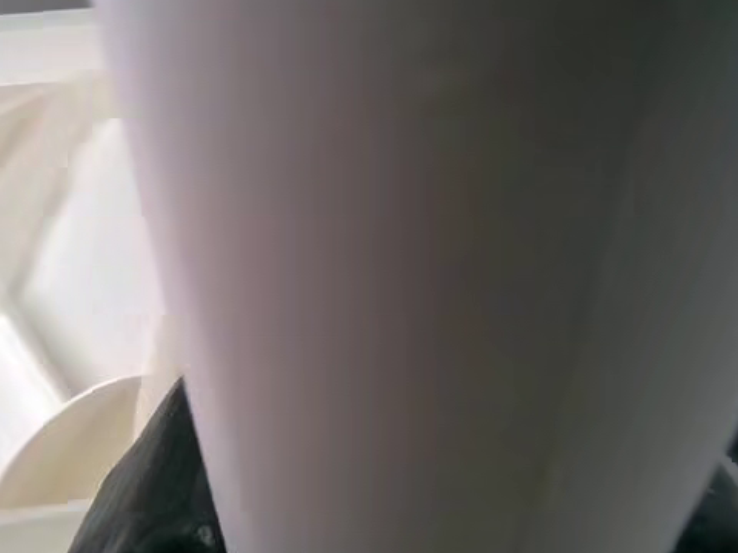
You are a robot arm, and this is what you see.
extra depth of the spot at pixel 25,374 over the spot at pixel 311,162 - 14.2 centimetres
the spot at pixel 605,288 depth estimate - 4.9 centimetres
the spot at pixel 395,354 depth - 5.0 centimetres
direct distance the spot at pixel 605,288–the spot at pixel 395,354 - 1.7 centimetres
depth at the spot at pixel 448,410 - 5.2 centimetres
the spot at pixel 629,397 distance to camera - 5.5 centimetres
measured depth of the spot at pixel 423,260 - 4.7 centimetres
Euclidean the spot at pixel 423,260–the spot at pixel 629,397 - 2.4 centimetres
